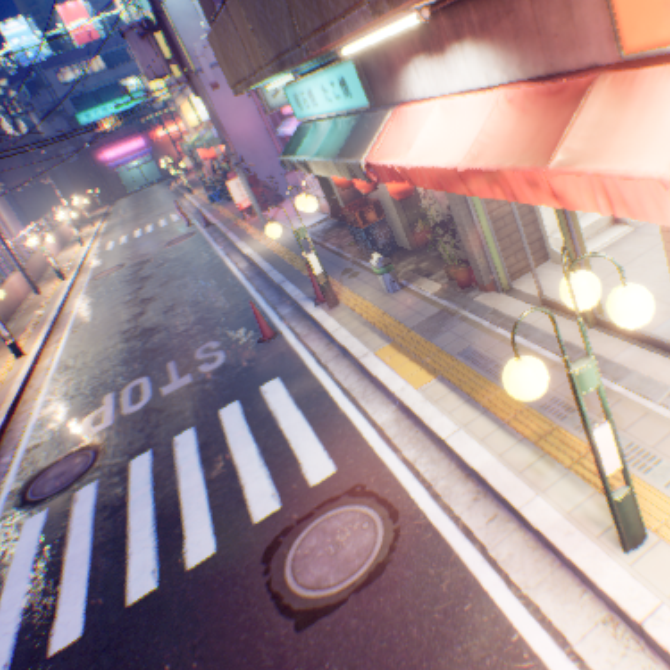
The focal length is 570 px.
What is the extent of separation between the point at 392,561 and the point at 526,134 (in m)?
4.07

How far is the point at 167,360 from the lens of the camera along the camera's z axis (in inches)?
513

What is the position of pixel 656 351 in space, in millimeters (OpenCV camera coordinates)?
(3534, 176, 5914)

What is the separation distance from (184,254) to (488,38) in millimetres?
19302

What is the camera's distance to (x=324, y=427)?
8017mm

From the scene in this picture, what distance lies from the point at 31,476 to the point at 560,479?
9.03 metres

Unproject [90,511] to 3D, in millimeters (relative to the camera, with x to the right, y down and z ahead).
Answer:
(-3288, 2357, 8835)

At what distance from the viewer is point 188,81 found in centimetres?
1785

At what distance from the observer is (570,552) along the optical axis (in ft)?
14.8

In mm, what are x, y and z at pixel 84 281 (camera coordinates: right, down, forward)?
(-10582, -2517, 26350)

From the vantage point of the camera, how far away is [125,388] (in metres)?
12.5

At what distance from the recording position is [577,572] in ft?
14.6

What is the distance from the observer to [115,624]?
260 inches

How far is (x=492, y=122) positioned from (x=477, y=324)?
3.67 meters

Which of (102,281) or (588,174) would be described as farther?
(102,281)

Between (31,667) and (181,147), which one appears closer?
(31,667)

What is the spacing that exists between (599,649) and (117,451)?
810 centimetres

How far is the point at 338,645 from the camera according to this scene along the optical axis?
511 centimetres

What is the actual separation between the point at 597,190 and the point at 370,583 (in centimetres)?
396

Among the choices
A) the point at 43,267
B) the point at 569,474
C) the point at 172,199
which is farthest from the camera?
the point at 172,199

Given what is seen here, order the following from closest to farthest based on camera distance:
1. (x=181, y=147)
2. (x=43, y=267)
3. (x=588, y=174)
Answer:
(x=588, y=174) → (x=43, y=267) → (x=181, y=147)

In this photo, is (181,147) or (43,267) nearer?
(43,267)

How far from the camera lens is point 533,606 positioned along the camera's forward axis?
454 cm
